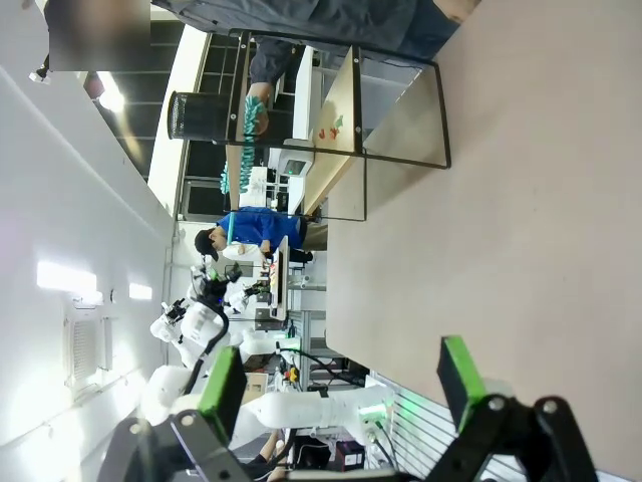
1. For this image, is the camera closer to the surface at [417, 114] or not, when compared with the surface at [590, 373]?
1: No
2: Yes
1: No
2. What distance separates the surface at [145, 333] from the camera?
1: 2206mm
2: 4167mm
2: 4167mm
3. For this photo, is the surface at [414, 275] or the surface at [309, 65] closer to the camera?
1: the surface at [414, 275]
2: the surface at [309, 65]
1: the surface at [414, 275]
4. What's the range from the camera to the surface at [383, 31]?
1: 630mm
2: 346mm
1: 630mm
